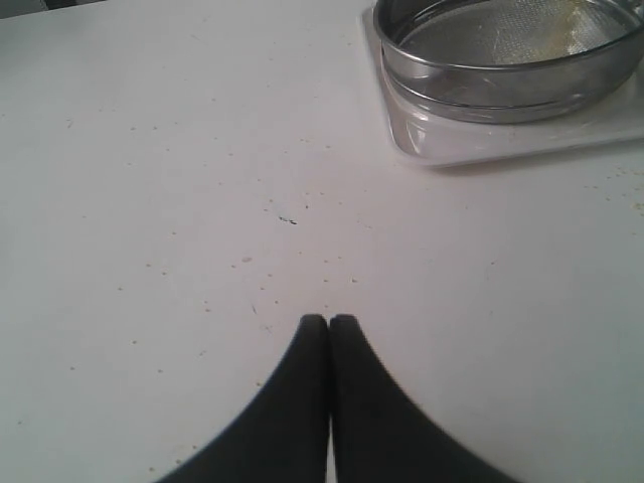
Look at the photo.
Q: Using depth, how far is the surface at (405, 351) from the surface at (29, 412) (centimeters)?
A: 19.1 centimeters
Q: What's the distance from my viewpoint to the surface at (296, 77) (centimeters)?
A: 45.3 centimeters
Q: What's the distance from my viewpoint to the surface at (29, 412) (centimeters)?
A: 25.3 centimeters
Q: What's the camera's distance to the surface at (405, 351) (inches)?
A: 9.7 inches
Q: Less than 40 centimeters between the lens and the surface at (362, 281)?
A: yes
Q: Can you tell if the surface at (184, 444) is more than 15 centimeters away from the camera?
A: yes
